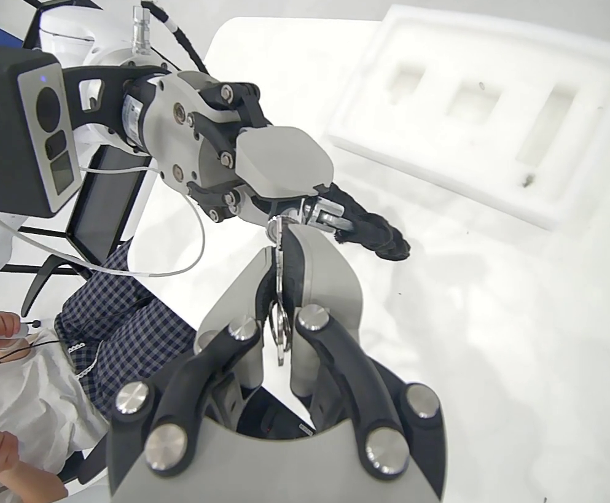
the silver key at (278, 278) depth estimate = 0.117 metres.
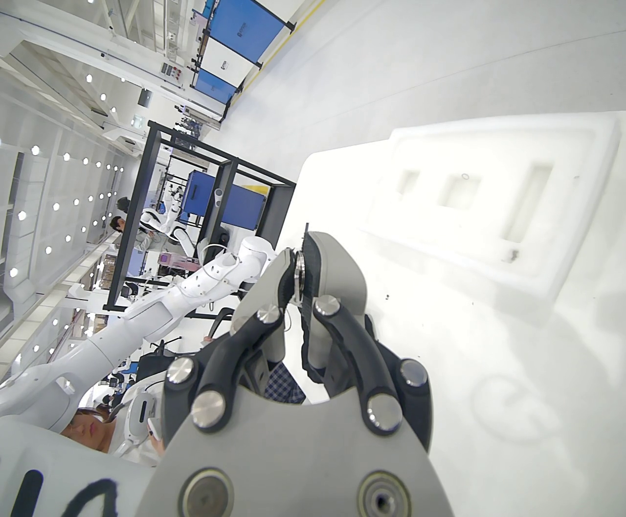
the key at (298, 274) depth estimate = 0.116 metres.
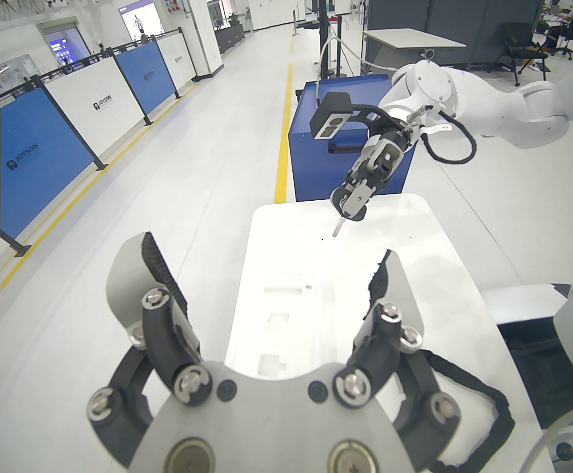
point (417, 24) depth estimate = 2.765 metres.
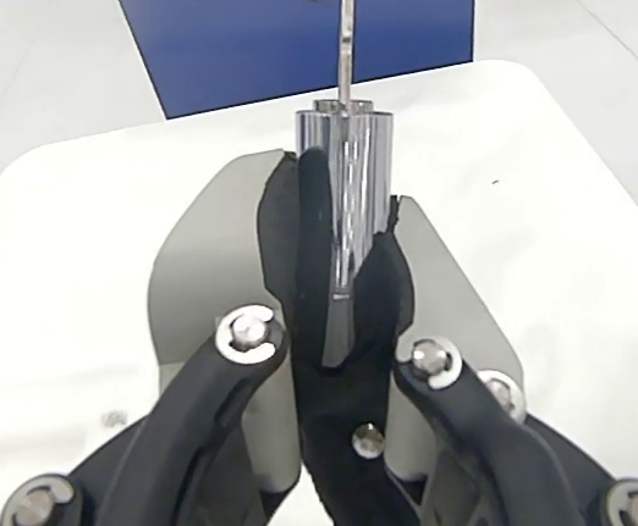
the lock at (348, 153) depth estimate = 0.112 metres.
